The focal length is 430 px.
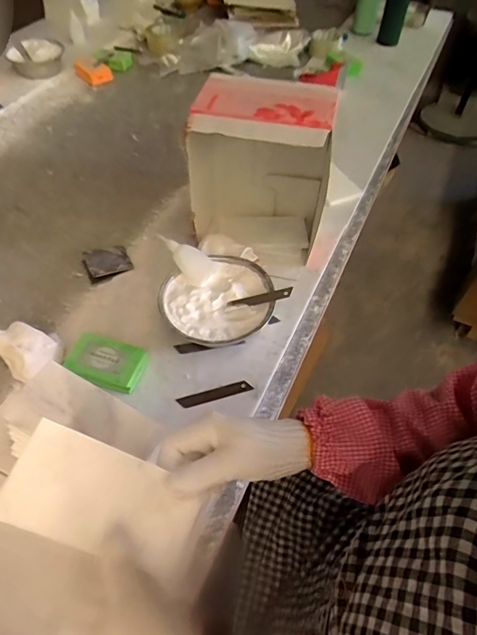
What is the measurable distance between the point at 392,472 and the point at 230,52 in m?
1.27

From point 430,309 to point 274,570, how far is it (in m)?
1.49

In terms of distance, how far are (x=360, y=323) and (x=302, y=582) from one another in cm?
144.7

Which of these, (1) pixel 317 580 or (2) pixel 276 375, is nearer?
(1) pixel 317 580

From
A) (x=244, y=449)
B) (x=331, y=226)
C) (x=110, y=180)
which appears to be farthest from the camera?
(x=110, y=180)

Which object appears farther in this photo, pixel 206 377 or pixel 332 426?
pixel 206 377

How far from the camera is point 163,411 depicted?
1.848 feet

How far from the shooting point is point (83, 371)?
22.10 inches

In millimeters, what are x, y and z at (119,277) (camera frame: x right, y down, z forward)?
(-195, -65, 711)

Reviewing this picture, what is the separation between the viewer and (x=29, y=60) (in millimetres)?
1134

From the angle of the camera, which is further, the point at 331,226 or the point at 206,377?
the point at 331,226

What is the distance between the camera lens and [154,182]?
0.89 meters

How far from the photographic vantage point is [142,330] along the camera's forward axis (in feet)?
2.13

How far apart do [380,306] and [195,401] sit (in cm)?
148.6

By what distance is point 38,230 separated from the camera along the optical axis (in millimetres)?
801

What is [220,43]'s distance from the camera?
1241 millimetres

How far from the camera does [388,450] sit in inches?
15.38

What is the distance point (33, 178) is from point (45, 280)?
302 millimetres

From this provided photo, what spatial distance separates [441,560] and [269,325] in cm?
44.2

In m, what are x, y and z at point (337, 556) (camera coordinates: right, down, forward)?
(0.104, 0.251, 0.454)

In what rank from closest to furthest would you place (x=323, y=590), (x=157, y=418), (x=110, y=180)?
1. (x=323, y=590)
2. (x=157, y=418)
3. (x=110, y=180)

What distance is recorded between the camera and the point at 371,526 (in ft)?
1.17

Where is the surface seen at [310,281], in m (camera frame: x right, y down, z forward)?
(0.120, -0.061, 0.727)
